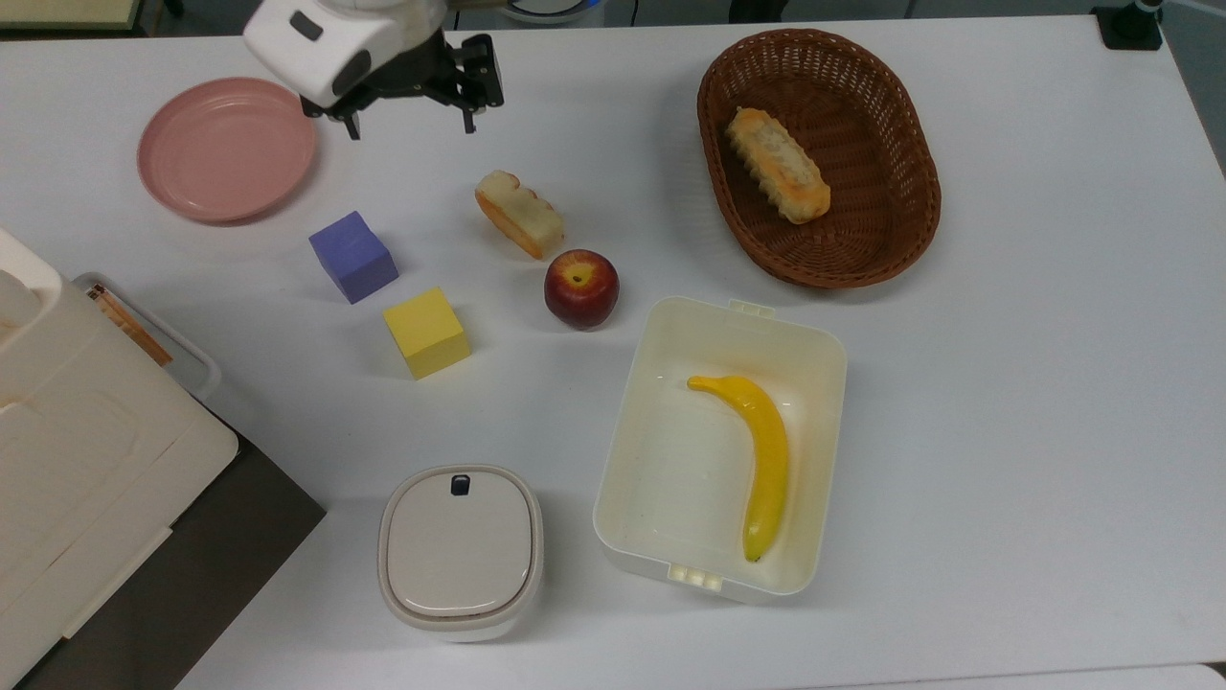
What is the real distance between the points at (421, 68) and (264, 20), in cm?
10.7
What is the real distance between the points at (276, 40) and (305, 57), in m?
0.020
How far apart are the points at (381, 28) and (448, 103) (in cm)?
15.0
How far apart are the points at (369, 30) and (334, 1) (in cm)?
2.3
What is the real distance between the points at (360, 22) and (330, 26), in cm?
1.8
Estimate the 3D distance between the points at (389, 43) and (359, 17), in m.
0.025
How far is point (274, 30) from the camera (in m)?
0.503
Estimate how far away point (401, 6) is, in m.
0.498
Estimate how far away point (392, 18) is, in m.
0.505
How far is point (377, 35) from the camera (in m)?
0.507
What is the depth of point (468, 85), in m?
0.672
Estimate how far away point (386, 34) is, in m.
0.510
